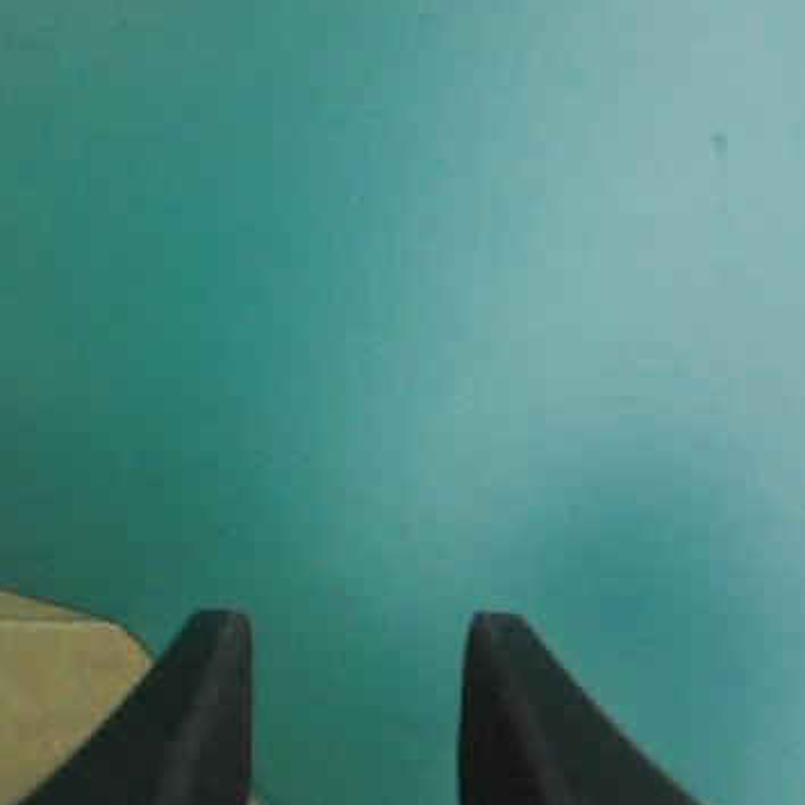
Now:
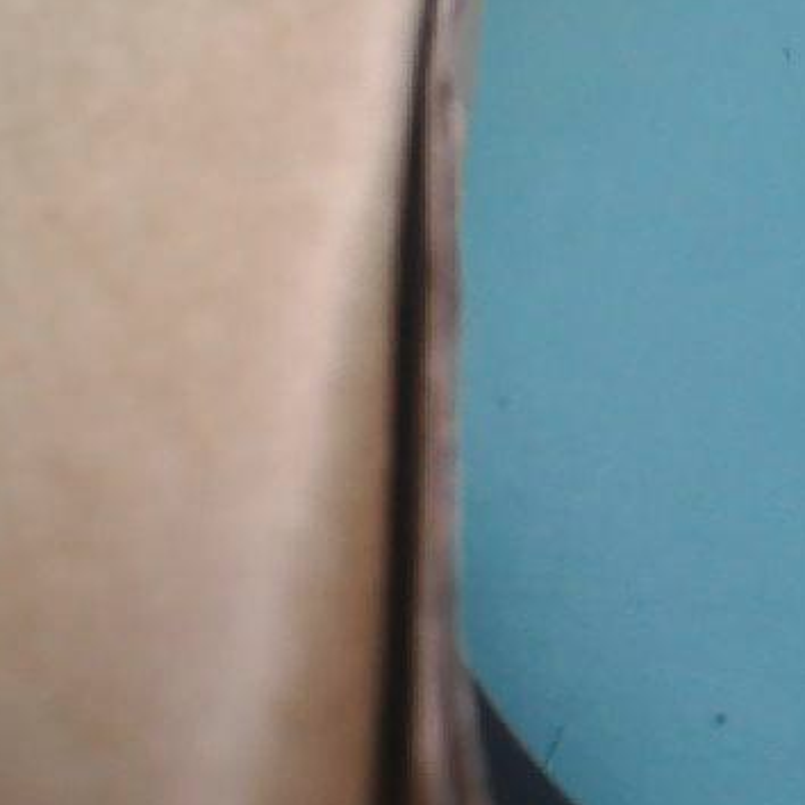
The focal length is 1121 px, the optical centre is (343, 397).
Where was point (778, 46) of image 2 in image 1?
[710, 134]
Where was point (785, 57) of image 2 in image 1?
[716, 149]
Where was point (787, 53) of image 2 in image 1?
[719, 143]
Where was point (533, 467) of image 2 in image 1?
[420, 606]
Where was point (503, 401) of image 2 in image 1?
[394, 534]
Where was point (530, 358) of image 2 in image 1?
[423, 489]
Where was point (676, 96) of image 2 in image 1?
[591, 195]
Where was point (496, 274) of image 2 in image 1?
[393, 396]
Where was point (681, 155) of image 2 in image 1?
[591, 266]
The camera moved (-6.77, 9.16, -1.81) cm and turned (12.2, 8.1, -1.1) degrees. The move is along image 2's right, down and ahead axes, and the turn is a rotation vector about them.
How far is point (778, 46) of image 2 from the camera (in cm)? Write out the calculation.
In image 1: (710, 134)
Lens distortion: small
With the camera's turn undone = (710, 134) rotated by (-12.2, -8.1, 1.1) degrees = (536, 388)
Disparity in y = 388 - 46 = 342 px
Pixels from centre = 388 - 397 = -9 px
Depth = (focal length * move down - pixels from centre * move ahead) / disparity = (1121 * 9.16 - (-9) * (-1.81)) / 342 = (10268.36 - 16.29) / 342 = 10252.07 / 342 = 30.0 cm
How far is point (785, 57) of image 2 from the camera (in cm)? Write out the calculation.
In image 1: (716, 149)
Lens distortion: small
With the camera's turn undone = (716, 149) rotated by (-12.2, -8.1, 1.1) degrees = (542, 402)
Disparity in y = 402 - 57 = 345 px
Pixels from centre = 402 - 397 = 5 px
Depth = (focal length * move down - pixels from centre * move ahead) / disparity = (1121 * 9.16 - 5 * (-1.81)) / 345 = (10268.36 - (-9.05)) / 345 = 10277.41 / 345 = 29.8 cm
